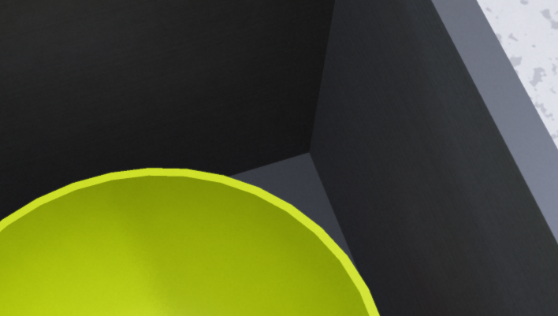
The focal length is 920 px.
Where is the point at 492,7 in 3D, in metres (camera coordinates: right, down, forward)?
(0.129, -0.091, 0.557)

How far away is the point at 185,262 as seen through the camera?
0.338m

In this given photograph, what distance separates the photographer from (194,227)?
0.330 metres

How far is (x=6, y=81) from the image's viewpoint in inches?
13.75

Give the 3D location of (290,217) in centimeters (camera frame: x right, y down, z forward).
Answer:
(0.4, 2.0, 30.5)

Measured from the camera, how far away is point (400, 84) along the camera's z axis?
33.3 cm

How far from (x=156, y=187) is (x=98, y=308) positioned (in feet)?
0.182

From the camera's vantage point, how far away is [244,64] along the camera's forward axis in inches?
15.70

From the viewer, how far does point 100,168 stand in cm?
43.6

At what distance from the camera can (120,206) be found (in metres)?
0.323

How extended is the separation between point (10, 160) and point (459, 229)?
0.200 m

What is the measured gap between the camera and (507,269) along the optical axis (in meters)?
0.288

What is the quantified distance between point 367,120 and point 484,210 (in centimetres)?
10.1

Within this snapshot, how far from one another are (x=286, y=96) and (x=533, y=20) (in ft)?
0.645

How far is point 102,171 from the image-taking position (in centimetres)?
43.9

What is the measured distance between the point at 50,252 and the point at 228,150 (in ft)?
0.524

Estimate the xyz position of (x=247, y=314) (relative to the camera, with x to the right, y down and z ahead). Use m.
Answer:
(-0.012, 0.057, 0.337)
